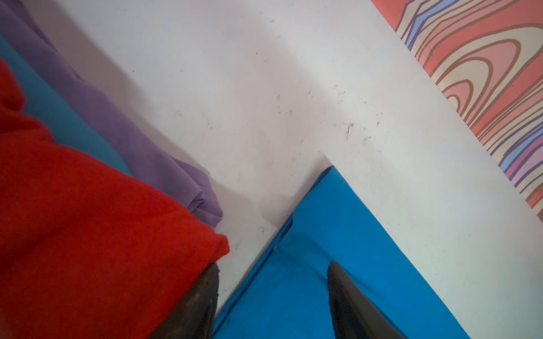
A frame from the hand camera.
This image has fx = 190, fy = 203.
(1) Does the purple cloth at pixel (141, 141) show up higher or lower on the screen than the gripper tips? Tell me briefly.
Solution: In the photo, the purple cloth at pixel (141, 141) appears higher than the gripper tips.
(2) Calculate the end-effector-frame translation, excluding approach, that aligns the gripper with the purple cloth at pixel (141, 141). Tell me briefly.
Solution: Approximately 85 millimeters to the left and 46 millimeters up.
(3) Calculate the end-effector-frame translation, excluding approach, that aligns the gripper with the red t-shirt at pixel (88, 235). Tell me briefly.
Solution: Approximately 68 millimeters to the left and 35 millimeters up.
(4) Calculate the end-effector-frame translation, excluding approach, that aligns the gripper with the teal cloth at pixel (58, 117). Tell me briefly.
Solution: Approximately 99 millimeters to the left and 67 millimeters up.
